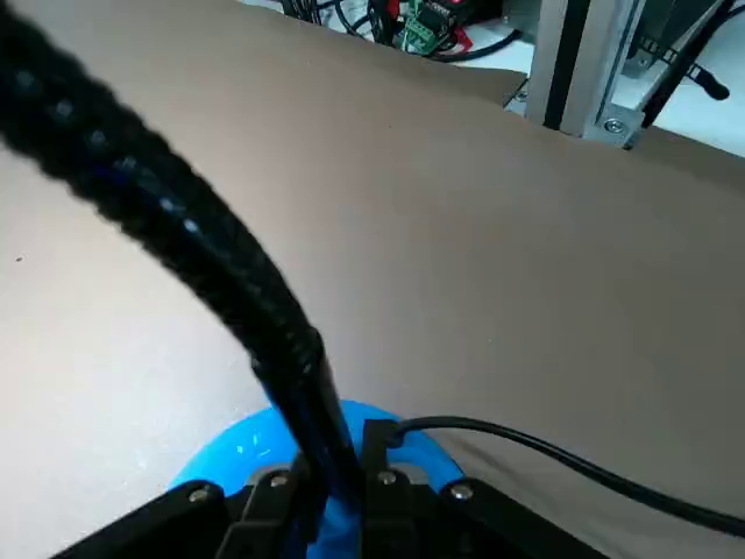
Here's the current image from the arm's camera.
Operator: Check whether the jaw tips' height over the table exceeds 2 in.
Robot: no
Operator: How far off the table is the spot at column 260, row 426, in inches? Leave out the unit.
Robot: 0.6
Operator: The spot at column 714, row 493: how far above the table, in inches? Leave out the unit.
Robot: 0.0
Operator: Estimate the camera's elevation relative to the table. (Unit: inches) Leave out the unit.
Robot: 7.7
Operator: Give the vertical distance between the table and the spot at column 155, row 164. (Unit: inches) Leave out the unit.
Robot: 6.6
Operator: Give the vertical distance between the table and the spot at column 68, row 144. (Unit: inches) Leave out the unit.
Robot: 6.8
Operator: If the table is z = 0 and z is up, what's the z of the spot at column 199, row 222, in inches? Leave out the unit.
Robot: 6.3
